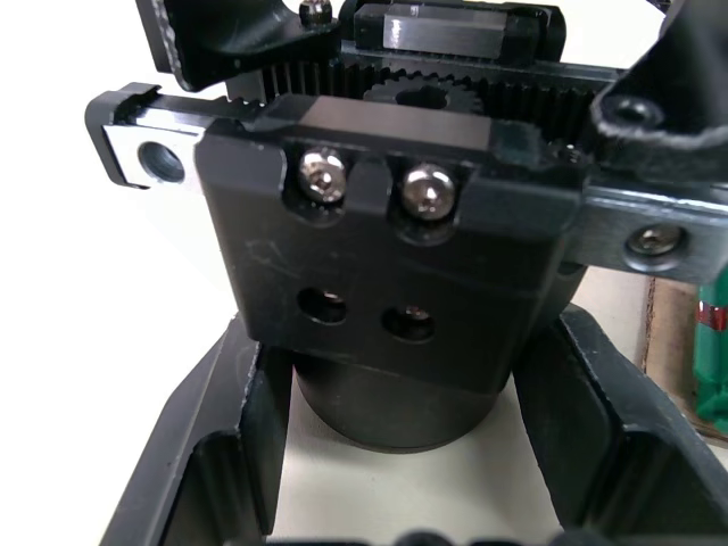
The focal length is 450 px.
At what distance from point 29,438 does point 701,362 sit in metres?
0.134

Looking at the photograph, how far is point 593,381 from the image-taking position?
0.061 m

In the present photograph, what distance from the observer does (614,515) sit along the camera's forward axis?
0.201ft

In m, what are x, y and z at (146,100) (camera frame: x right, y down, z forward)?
(-0.030, -0.024, 0.063)

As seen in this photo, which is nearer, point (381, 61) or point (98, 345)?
point (381, 61)

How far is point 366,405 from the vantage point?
0.240ft

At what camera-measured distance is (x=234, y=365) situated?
0.216 ft

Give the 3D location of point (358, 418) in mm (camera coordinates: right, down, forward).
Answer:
(-1, 25, 76)

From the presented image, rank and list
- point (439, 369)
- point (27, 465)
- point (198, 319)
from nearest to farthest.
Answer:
1. point (439, 369)
2. point (27, 465)
3. point (198, 319)

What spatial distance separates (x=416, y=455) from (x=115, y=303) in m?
0.080

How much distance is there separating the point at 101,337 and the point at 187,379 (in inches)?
2.02

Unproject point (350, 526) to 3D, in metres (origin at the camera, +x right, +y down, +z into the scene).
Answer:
(-0.002, 0.045, 0.078)

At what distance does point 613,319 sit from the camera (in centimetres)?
10.9

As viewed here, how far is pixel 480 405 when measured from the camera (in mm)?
76

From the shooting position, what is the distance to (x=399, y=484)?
83 millimetres

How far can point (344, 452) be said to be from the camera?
0.087 metres

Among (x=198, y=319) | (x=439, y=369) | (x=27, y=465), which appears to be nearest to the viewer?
(x=439, y=369)

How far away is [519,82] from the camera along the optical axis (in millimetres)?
65

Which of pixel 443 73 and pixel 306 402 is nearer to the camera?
pixel 443 73

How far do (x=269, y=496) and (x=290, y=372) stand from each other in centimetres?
2.0

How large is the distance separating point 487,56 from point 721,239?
0.041 m

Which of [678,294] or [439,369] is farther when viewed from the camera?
[678,294]

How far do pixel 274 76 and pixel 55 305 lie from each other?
0.085 meters
